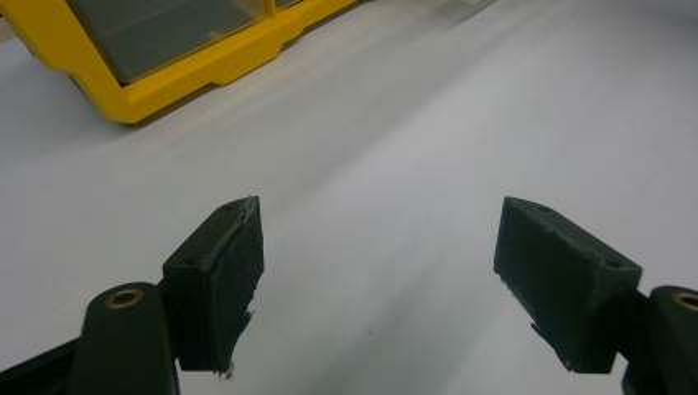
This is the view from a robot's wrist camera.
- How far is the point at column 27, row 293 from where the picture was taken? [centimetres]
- about 18 cm
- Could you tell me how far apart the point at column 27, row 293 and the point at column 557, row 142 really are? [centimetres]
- about 32 cm
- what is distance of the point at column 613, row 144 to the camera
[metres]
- about 0.23 m
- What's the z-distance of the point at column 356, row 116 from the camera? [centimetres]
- about 25 cm
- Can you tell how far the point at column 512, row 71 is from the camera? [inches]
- about 11 in
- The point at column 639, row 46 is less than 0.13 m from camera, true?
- no
